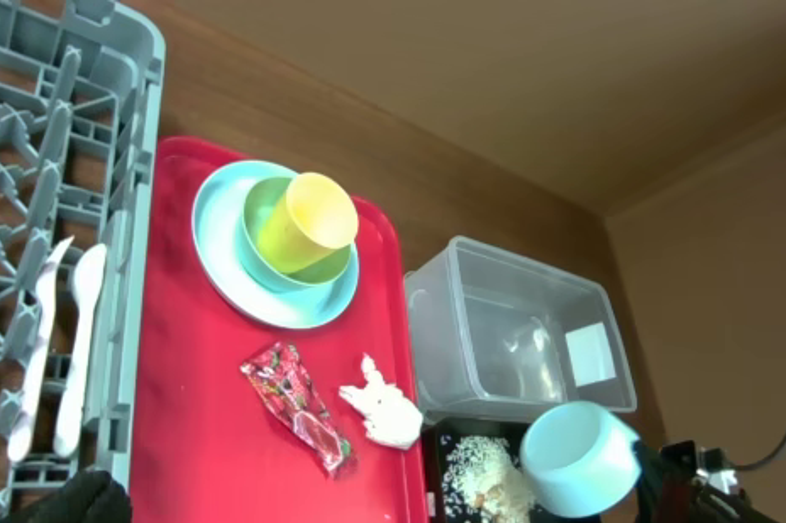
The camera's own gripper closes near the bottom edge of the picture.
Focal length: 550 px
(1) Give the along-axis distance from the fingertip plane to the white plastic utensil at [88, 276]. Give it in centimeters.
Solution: About 29.3 centimeters
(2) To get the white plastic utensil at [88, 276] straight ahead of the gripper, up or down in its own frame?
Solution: Down
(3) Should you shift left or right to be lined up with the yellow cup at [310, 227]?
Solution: Left
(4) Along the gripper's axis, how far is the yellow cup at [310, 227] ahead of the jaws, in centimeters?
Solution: About 39.1 centimeters
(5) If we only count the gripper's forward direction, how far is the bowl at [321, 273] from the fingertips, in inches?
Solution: About 16.4 inches
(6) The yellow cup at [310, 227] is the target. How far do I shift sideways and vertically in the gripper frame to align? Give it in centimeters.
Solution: 7.1 centimeters left and 7.8 centimeters down
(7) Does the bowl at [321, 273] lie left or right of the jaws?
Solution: Left
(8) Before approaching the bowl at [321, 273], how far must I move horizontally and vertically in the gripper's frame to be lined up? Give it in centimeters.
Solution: 6.9 centimeters left and 13.2 centimeters down
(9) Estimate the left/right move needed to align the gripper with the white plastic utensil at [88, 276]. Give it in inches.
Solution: 8.6 inches left
